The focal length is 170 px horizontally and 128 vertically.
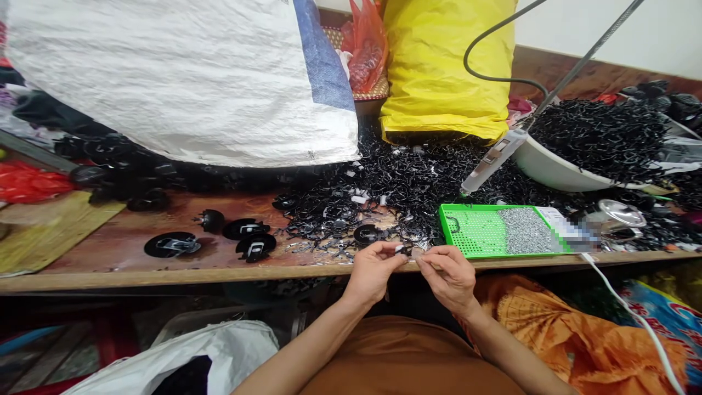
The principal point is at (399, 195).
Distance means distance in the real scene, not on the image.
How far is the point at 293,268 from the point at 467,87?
625mm

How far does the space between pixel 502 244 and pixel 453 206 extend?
0.140m

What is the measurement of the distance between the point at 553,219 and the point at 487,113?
15.37 inches

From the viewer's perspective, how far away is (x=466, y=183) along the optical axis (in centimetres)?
35.2

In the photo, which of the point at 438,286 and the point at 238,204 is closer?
the point at 438,286

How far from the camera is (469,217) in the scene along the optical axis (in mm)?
400

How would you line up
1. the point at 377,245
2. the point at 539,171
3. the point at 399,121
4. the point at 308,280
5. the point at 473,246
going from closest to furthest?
the point at 377,245
the point at 473,246
the point at 399,121
the point at 539,171
the point at 308,280

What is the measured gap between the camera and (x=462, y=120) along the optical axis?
42.8 centimetres

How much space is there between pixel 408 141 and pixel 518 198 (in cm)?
36.0

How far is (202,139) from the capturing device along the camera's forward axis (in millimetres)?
257

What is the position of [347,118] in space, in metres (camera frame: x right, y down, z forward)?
(-0.108, -0.213, 0.363)

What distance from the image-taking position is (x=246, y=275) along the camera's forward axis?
26.6 cm

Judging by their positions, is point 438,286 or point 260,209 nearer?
point 438,286

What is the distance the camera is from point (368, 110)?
558 mm

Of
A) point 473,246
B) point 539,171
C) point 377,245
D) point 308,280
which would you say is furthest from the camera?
point 308,280

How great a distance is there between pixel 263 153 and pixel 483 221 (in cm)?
46.3

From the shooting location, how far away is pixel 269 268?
0.910 feet

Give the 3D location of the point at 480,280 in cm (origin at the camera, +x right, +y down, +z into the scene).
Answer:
(35.8, 50.2, 77.3)

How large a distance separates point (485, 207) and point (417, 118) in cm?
32.1

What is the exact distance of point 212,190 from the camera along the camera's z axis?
0.368m

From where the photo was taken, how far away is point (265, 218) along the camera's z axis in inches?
13.46

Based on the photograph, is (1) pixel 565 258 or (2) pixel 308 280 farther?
(2) pixel 308 280

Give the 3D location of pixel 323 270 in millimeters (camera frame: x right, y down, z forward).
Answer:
(-124, 162, 285)
